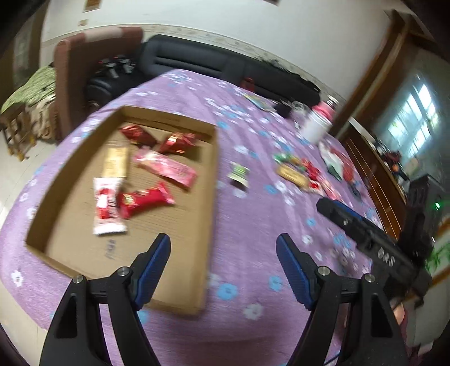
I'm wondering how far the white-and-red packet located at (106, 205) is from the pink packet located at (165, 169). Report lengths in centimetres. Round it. ~10 cm
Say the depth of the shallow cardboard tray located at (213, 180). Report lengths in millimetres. ~232 mm
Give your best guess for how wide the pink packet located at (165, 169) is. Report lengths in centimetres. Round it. ~3 cm
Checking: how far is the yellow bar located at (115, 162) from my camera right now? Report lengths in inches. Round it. ~9 in
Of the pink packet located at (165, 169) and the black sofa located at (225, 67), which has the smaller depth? The pink packet
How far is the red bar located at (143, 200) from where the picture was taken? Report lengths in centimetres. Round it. ~19 cm
